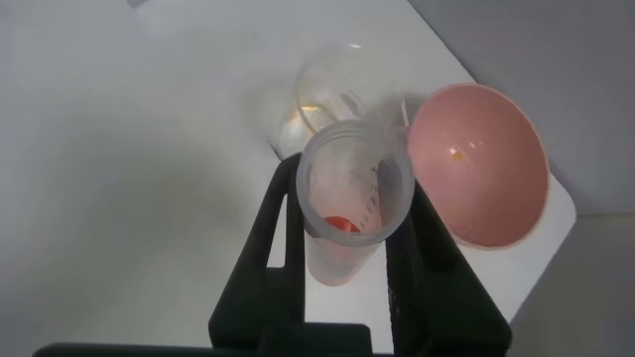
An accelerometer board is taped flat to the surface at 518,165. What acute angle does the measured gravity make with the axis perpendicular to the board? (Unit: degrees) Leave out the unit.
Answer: 70
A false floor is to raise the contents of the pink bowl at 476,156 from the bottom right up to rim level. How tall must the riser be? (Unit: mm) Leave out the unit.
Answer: 65
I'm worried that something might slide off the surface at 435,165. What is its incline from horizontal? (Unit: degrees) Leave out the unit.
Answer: 4
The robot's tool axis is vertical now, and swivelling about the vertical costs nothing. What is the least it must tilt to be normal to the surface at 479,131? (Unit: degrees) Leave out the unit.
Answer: 66
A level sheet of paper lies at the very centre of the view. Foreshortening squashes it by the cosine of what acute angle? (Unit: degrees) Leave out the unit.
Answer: 20
